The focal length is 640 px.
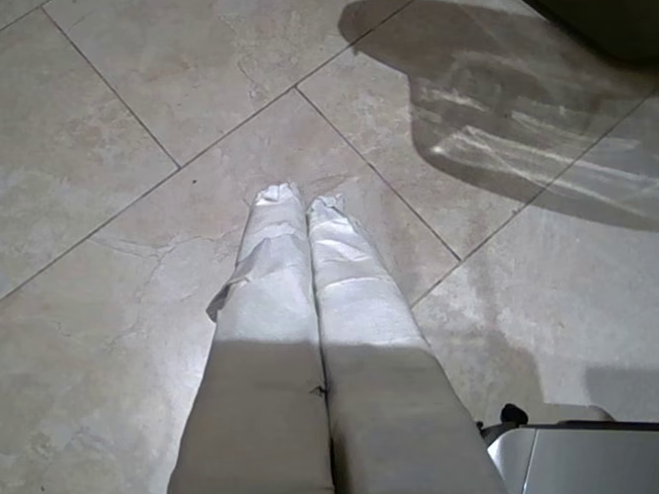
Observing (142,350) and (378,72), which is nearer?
(142,350)

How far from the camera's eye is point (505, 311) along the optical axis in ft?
2.950

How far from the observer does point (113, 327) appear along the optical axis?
0.820 m

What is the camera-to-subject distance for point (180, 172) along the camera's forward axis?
0.893 meters

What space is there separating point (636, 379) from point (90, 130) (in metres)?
0.822

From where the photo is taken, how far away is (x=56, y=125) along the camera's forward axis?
88.8 cm

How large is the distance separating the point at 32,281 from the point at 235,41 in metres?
0.466

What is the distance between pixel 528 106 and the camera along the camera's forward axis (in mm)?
997

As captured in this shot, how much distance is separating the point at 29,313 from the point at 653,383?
2.725 feet

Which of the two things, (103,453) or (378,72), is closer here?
(103,453)

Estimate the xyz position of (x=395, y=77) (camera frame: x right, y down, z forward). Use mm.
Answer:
(95, -255, 981)

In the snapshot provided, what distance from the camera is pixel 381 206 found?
919 mm

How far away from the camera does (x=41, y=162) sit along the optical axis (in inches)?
34.21

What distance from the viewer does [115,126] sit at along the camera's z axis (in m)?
0.900

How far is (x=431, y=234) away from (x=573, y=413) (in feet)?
0.963

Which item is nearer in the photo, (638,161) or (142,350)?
(142,350)

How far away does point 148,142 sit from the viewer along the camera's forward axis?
0.900 metres

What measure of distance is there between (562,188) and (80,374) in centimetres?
71.9

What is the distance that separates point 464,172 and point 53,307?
23.84 inches

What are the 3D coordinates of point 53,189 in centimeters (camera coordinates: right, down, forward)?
(-39.1, -8.2, 86.1)

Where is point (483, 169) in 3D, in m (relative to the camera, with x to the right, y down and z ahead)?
(0.216, -0.111, 0.956)
